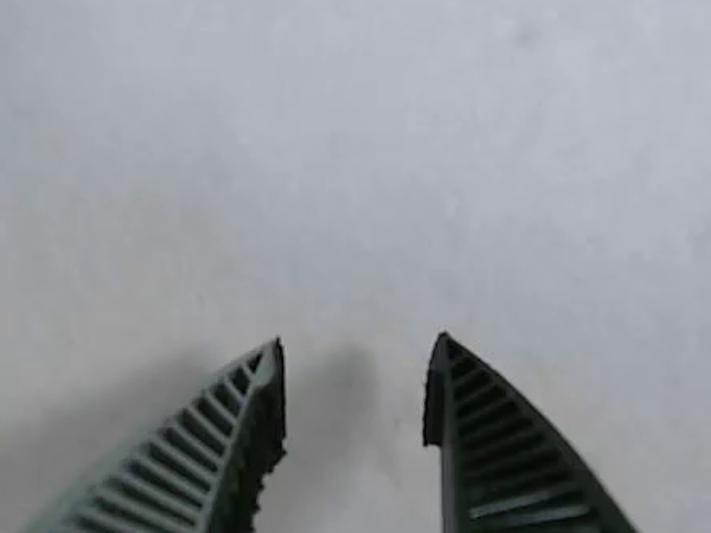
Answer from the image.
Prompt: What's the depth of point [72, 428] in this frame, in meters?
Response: 0.133 meters

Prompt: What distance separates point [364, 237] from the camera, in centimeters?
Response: 13.8 centimeters

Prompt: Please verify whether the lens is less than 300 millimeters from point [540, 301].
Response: yes

